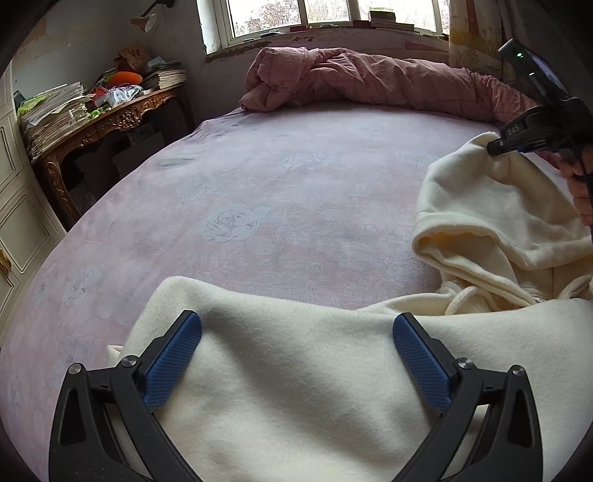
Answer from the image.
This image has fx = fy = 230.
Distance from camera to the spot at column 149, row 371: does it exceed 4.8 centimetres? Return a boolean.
True
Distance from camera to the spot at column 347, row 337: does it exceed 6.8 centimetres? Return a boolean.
True
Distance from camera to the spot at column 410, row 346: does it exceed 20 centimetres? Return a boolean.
False
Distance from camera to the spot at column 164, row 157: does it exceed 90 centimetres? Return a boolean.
False
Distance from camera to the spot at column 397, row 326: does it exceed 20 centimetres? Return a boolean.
False
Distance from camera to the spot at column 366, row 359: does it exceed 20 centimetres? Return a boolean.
False
